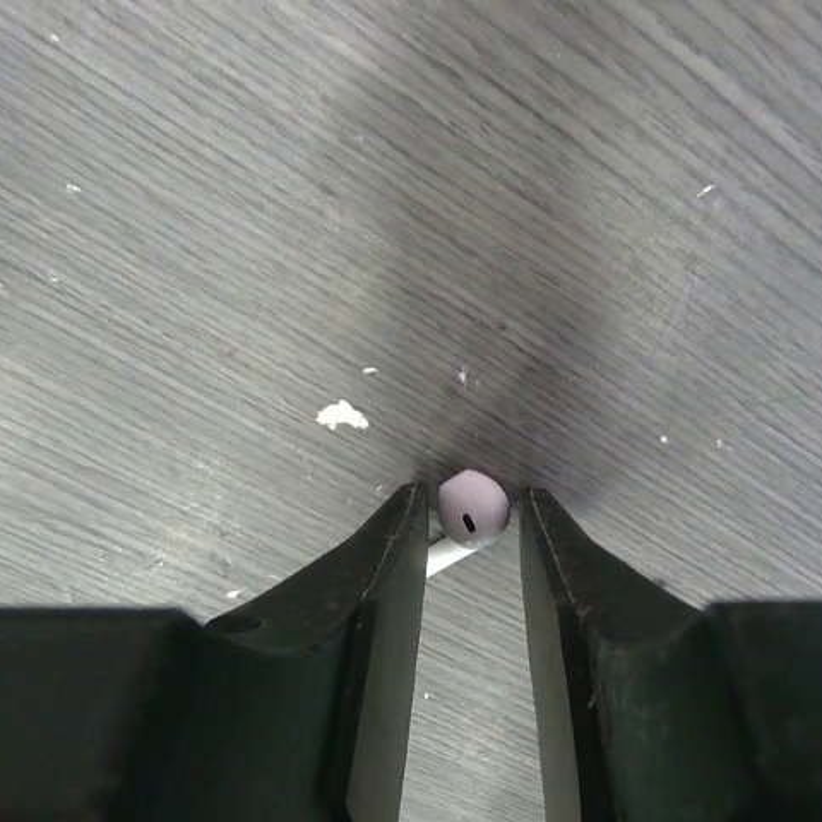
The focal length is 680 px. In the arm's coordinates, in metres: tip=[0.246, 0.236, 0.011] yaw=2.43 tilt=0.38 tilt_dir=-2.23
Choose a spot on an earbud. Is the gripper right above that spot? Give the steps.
Earbud: at (475, 506)
Spot straight below the gripper: (472, 499)
Gap right in the picture ~ 0.001 m
Gap up in the picture ~ 0.001 m
Picture right, in the arm's axes = (cos(yaw), sin(yaw)) = (cos(2.43), sin(2.43)) = (-0.757, 0.653)
Picture up, in the arm's axes = (-sin(yaw), cos(yaw)) = (-0.653, -0.757)
Move = gap right * picture right + gap up * picture up = 0.001 * (-0.757, 0.653) + 0.001 * (-0.653, -0.757) = (-0.001, 0.000) m
New position = tip + move = (0.246, 0.236) + (-0.001, 0.000) = (0.245, 0.236) m
Distance to move = sqrt((-0.001)**2 + 0.000**2) = 0.001 m
Lined up (within 0.02 m)? 0.001 < 0.02, so yes
